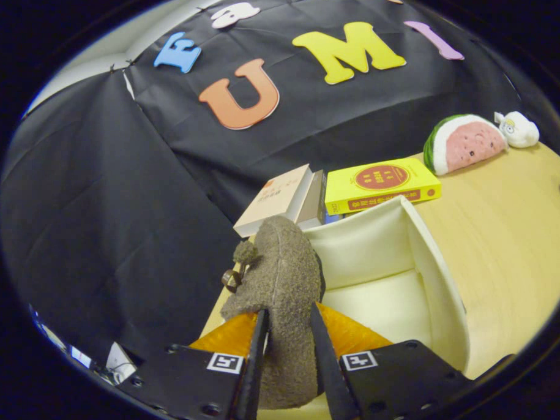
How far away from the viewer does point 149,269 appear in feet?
2.220

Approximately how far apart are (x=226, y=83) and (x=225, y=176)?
1.637 feet

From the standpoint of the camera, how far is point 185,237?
825 mm

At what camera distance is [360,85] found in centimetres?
53.7

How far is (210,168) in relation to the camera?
87.2 centimetres

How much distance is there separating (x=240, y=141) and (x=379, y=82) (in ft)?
2.064

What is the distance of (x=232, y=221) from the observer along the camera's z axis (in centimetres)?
100.6

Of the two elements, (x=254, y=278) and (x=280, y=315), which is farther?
(x=254, y=278)

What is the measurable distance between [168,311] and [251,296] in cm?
86.9

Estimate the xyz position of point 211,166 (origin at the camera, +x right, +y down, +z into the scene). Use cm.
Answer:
(-31.9, -23.4, 85.9)

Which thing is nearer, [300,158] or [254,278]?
[254,278]

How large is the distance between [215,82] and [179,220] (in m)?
0.734

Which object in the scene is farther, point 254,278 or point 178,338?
point 178,338

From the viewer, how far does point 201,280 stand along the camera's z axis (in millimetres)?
834

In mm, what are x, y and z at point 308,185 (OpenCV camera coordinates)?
(82, -84, 573)

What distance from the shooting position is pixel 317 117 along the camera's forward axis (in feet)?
2.152

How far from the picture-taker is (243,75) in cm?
61.1

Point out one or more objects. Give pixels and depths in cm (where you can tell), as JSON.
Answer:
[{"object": "soft watermelon-slice toy", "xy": [464, 144]}, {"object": "yellow book", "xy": [381, 183], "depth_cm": 40.2}, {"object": "pale wooden desk", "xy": [507, 226]}, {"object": "fuzzy grey-brown shoe", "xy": [283, 281], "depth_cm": 13.9}, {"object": "open cream-white storage box", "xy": [439, 281]}, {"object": "cream-covered book", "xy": [277, 199], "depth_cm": 50.9}]
